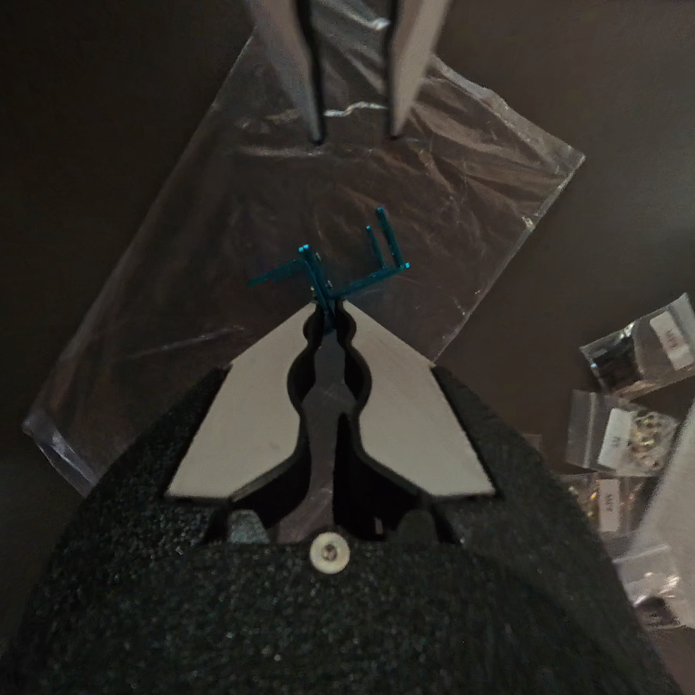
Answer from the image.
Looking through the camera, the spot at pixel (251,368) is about 0.09 metres away.
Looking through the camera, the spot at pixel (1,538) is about 0.20 metres away.
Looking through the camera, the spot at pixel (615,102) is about 0.17 metres away.
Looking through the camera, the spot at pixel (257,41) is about 0.17 metres away.
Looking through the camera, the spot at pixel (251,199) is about 0.18 metres away.
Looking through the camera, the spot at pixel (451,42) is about 0.17 metres away.
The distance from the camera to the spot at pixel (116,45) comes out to 0.17 metres.
